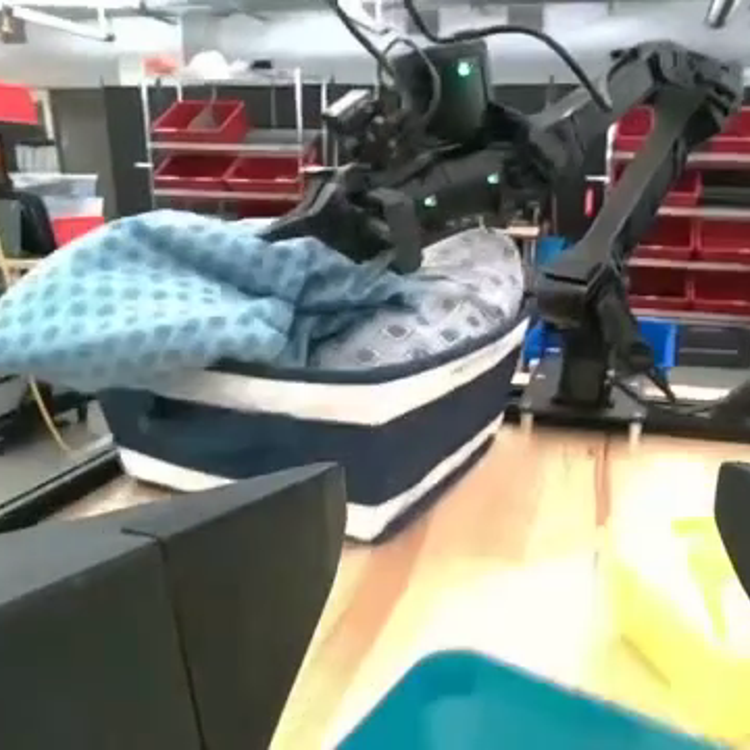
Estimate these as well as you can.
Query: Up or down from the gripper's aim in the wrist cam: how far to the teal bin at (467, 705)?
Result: down 14.7 centimeters
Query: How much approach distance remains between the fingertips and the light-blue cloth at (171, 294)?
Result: about 32.1 centimeters
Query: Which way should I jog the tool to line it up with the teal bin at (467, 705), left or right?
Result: left
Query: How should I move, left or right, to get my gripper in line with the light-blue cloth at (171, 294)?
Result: left
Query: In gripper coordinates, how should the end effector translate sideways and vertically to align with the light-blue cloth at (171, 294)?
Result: left 20.4 centimeters, down 3.8 centimeters
